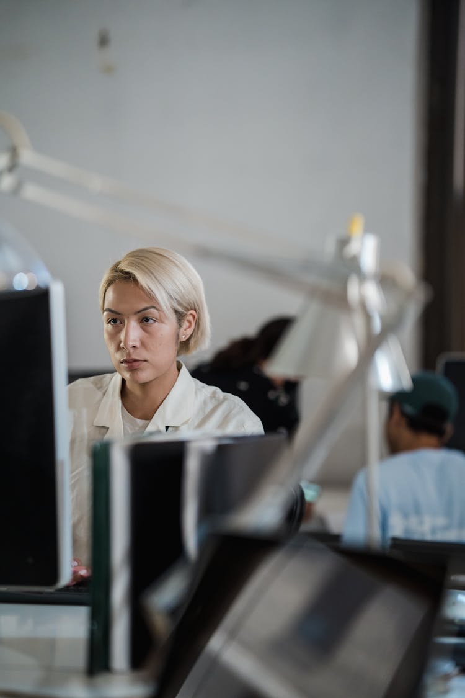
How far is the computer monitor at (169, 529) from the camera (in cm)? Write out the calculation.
Edges: (140, 438), (140, 670)
Real span ≈ 32.1 cm
Apparent span = 670 − 438 = 232 px
Focal length ≈ 1680 px
Distance from the camera = focal length × real span ÷ apparent span = 1680 × 32.1 ÷ 232 = 232.4 cm
